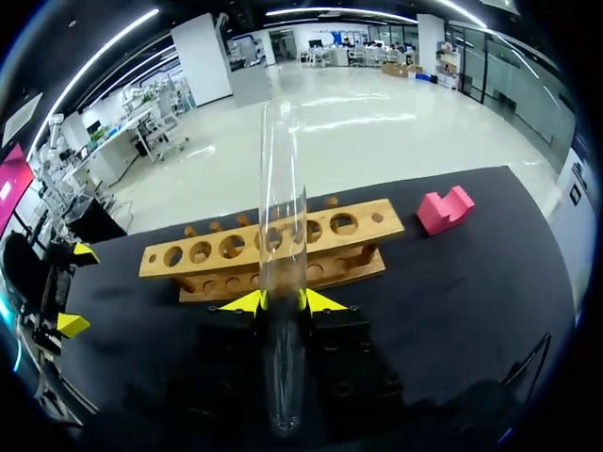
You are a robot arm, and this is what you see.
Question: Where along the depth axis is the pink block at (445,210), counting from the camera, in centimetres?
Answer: Roughly 19.0 cm.

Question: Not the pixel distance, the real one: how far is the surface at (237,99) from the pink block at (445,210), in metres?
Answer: Somewhere around 3.738 m.

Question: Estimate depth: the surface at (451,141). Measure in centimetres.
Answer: 172.6 cm from the camera.

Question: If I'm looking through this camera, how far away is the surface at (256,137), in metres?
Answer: Roughly 2.238 m.

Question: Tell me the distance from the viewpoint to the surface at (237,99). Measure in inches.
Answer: The depth is 119.5 in.

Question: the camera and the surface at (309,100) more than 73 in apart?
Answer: yes

